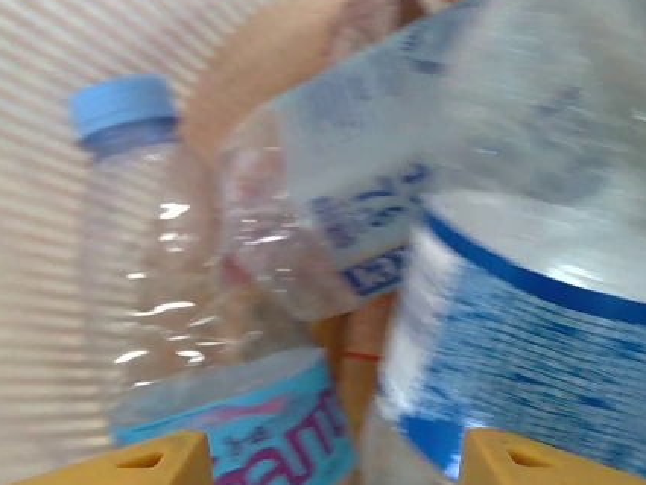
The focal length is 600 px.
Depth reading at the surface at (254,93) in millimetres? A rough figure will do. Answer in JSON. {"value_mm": 214}
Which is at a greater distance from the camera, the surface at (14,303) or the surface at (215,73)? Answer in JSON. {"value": "surface at (215,73)"}
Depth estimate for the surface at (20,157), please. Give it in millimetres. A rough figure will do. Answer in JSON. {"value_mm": 190}
